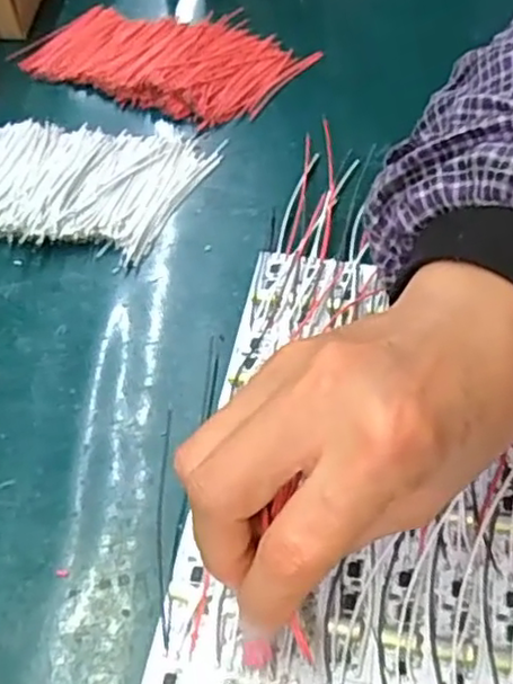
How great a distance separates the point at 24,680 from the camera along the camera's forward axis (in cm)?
24.1

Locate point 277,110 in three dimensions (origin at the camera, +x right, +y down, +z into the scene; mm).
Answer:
(13, -141, 430)

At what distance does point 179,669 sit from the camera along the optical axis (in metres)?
0.241

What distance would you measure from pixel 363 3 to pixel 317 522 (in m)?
0.439

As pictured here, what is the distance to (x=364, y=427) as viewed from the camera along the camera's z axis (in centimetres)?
19.2

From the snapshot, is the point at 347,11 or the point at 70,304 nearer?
the point at 70,304

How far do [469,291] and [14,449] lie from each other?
187mm

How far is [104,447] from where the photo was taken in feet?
0.963

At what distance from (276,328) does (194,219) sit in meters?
0.086

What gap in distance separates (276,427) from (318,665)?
88mm

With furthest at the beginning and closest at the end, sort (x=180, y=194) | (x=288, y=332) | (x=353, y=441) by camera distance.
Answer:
(x=180, y=194)
(x=288, y=332)
(x=353, y=441)

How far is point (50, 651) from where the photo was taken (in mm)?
246

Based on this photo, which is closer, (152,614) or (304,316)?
(152,614)

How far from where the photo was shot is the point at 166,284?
0.346m

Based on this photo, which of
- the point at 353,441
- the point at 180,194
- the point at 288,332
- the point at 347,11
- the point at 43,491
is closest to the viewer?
the point at 353,441

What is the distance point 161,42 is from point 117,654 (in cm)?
36.9

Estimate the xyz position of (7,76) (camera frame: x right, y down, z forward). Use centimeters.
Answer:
(-16.1, -17.2, 45.7)

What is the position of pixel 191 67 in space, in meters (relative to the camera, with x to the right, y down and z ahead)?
(-0.041, -0.172, 0.440)

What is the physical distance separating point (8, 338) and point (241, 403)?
0.153 meters

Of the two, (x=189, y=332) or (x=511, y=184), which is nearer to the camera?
(x=511, y=184)

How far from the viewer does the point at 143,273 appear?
351 millimetres

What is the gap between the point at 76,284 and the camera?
0.350 metres

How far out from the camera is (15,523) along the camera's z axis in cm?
27.5
